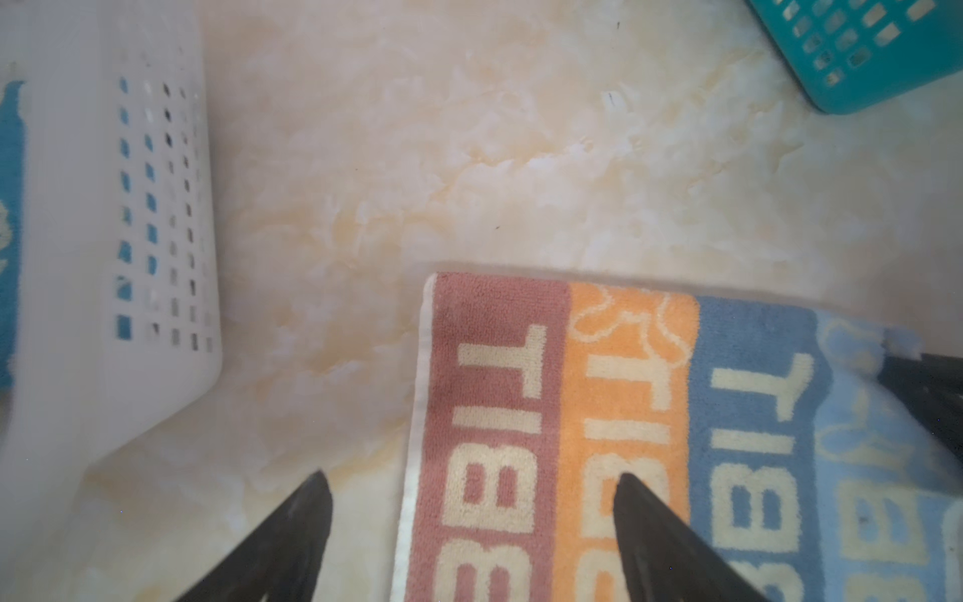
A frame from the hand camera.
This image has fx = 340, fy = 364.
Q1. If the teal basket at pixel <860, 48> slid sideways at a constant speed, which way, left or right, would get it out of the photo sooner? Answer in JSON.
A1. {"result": "right"}

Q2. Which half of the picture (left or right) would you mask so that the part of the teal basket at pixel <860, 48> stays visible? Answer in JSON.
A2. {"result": "left"}

